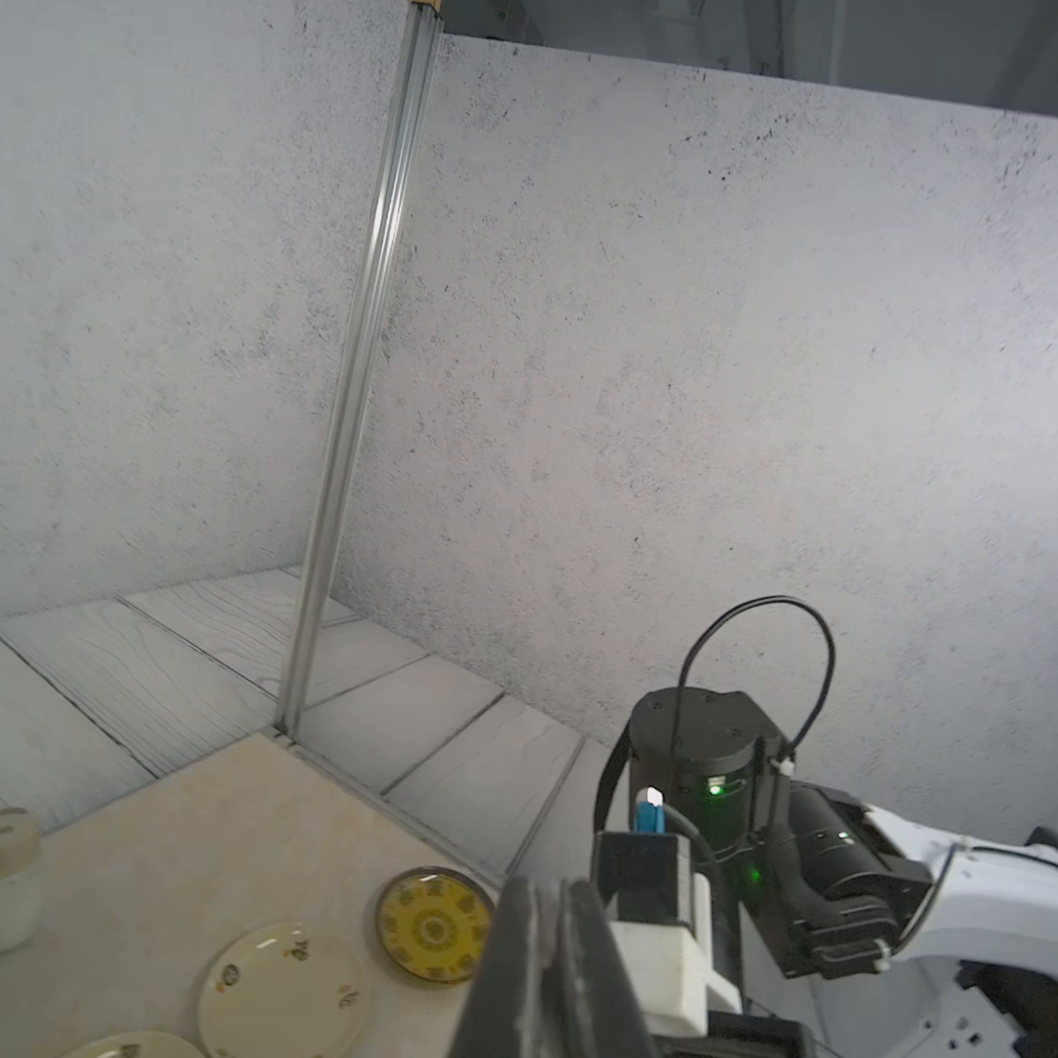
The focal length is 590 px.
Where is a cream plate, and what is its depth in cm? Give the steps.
Location: (285, 997)
Opposite edges: (203, 989), (367, 989)
Size in pixels = 367 - 203 = 164 px
True size ~ 15.1 cm
Distance = focal length * true size / size in pixels = 590 * 15.1 / 164 = 54.3 cm
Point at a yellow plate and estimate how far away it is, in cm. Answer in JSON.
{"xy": [432, 905], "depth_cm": 70.8}
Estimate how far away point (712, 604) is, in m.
0.692
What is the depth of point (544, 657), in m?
0.787
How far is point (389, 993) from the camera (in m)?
0.608
